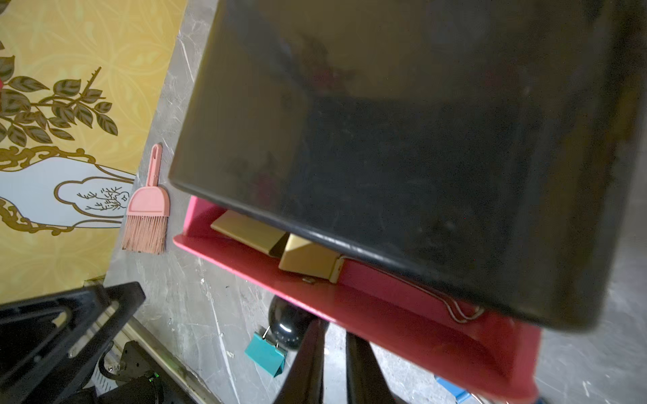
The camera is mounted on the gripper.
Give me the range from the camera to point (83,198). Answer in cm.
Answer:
46.1 cm.
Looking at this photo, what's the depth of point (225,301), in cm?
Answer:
32.8 cm.
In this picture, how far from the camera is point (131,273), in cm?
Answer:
43.2 cm.
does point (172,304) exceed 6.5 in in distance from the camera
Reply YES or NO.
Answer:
YES.
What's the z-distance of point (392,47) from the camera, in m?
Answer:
0.077 m.
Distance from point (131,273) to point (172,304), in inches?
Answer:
5.3 in.
